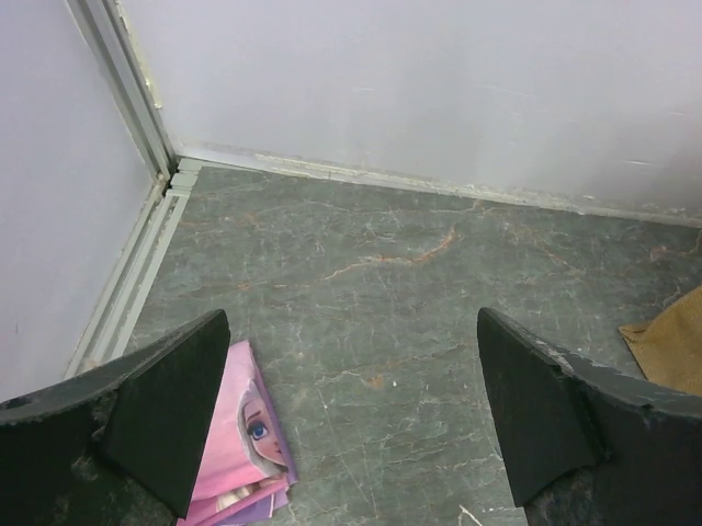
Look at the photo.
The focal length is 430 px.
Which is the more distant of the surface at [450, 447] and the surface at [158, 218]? The surface at [158, 218].
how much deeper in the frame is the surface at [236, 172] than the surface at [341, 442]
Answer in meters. 0.18 meters.
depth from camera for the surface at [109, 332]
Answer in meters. 0.45 meters.
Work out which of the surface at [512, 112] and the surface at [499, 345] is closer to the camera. The surface at [499, 345].
